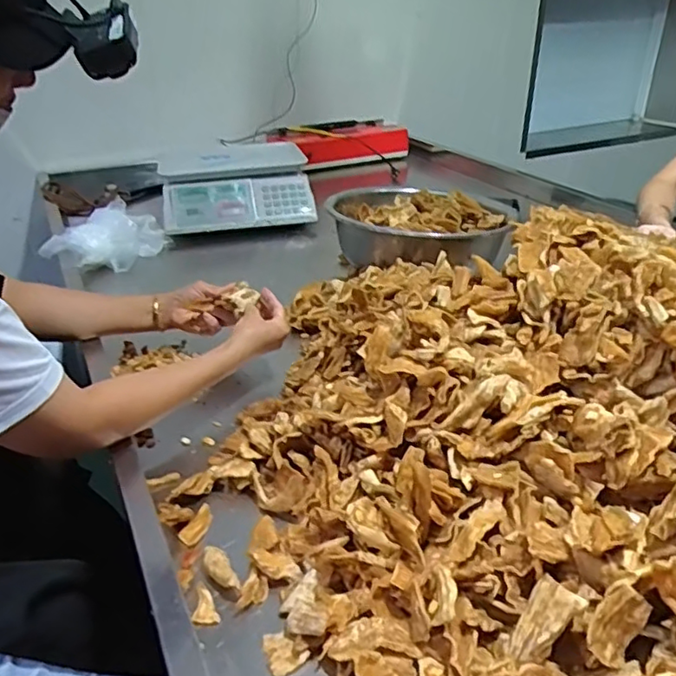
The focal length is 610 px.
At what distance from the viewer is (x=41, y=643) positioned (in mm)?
587

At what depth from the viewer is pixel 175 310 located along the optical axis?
2.767 ft

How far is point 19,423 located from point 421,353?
0.381 meters

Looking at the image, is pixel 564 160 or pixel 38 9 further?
pixel 564 160

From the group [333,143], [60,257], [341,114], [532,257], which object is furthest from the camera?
[341,114]

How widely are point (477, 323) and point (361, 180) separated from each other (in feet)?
3.660

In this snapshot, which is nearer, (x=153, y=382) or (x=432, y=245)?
(x=153, y=382)

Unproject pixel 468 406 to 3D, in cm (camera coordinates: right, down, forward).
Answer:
(12.4, 6.5, 58.0)

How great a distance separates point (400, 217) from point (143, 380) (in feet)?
2.072

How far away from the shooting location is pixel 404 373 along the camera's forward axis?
0.640m

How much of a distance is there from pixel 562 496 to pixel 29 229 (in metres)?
1.647

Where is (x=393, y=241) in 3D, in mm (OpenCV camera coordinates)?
(92, -161, 1013)

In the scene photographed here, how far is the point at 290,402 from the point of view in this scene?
73.5 cm

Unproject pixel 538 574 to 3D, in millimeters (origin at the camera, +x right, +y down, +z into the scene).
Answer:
(155, 183, 471)

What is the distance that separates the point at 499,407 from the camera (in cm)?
59.1

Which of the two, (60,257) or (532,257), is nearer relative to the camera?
(532,257)

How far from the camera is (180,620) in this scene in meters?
0.459

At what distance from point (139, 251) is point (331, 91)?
3.171ft

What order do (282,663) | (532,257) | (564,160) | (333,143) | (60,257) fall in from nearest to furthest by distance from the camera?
(282,663) < (532,257) < (60,257) < (333,143) < (564,160)

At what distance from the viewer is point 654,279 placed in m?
0.604

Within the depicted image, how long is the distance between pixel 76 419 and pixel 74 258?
70.9 cm

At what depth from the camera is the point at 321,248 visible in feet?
4.455

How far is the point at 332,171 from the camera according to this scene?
1674 mm
